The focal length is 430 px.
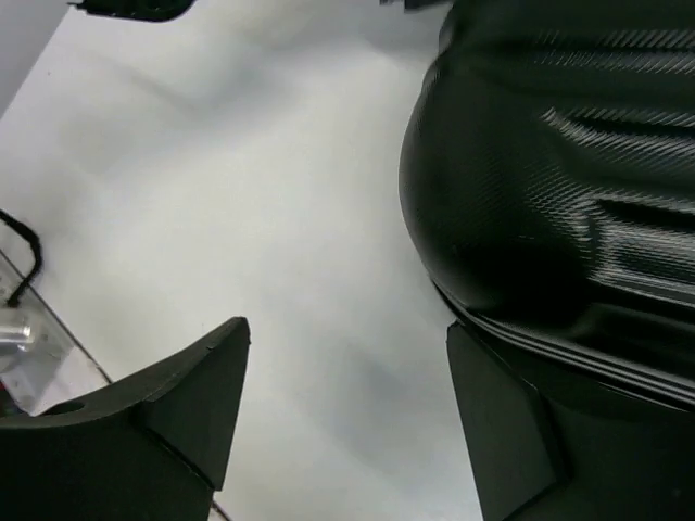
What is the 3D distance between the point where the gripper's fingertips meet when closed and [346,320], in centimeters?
18.9

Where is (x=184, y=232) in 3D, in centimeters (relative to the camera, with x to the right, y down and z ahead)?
(-16.6, -3.2, 41.4)

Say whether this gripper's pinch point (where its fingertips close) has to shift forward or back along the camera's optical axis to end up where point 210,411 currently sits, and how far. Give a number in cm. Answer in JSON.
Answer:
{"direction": "back", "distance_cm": 4.1}

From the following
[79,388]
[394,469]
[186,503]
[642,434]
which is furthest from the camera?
[79,388]

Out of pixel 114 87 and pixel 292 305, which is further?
pixel 114 87

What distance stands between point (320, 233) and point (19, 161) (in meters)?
0.446

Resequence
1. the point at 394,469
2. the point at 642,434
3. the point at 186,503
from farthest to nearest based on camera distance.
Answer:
the point at 394,469 > the point at 186,503 > the point at 642,434

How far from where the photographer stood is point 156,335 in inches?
15.71

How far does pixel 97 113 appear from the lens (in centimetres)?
50.1

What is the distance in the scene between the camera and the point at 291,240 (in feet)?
1.212

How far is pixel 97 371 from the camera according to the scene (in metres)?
0.409

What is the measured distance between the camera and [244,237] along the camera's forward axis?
388mm

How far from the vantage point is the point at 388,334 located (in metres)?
0.323

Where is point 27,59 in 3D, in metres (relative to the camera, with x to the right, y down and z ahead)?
(-0.457, -0.289, 0.590)

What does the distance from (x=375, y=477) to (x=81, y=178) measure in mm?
451

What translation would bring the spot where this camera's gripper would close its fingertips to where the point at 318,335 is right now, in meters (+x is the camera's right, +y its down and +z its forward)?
(-0.027, 0.034, 0.193)

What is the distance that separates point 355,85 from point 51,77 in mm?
438

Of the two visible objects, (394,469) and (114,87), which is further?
(114,87)

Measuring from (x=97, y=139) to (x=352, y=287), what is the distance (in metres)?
0.370

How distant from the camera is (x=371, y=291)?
0.335 meters

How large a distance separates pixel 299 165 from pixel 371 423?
22.7 centimetres

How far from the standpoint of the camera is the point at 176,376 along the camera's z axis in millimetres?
93

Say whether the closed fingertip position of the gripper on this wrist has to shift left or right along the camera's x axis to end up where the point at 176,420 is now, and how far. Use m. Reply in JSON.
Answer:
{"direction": "left", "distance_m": 0.034}

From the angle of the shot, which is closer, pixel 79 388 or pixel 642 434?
pixel 642 434

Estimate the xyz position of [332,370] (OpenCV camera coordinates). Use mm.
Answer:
(-18, 81, 332)

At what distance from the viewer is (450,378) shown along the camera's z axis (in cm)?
30.1

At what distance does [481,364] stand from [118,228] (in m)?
0.442
